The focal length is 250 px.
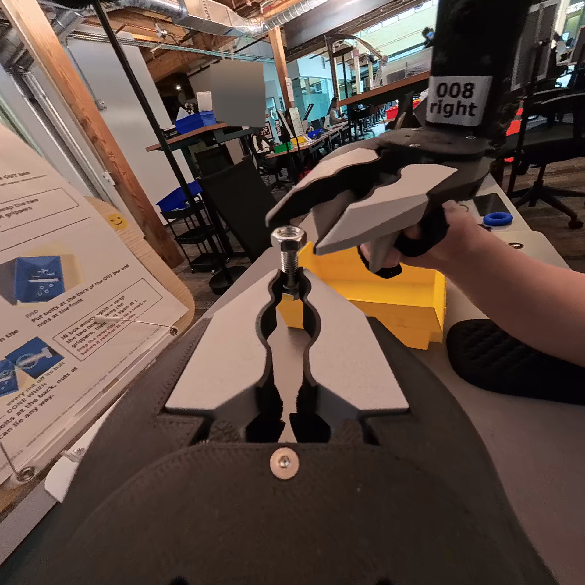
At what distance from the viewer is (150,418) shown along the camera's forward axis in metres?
0.062

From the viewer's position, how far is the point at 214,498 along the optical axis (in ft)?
0.149

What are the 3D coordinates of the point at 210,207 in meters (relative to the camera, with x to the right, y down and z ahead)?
(-0.831, -0.862, 2.503)

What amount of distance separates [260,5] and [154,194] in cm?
408.5

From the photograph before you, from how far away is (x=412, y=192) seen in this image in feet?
0.420

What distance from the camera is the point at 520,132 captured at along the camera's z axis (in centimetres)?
139.0

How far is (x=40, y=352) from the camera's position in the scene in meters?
0.268

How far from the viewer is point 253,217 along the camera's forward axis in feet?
3.558

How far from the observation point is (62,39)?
271.8 centimetres

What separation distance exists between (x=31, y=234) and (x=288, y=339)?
0.395 metres

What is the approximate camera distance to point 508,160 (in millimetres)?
2515

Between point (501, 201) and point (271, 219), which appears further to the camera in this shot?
point (501, 201)

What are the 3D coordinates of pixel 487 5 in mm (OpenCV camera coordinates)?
(104, -153, 131)

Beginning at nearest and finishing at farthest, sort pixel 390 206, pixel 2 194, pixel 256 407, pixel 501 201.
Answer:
pixel 256 407 < pixel 390 206 < pixel 2 194 < pixel 501 201

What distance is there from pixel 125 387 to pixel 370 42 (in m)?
7.210

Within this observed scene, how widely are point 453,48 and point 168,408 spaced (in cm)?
24.0

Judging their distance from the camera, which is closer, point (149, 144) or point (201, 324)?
point (201, 324)

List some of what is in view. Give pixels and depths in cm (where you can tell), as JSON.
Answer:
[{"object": "bolt", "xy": [288, 269], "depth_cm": 13.4}, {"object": "nut", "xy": [288, 237], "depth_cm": 12.4}, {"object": "counter", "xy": [490, 443]}, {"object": "yellow bin", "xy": [380, 297]}]
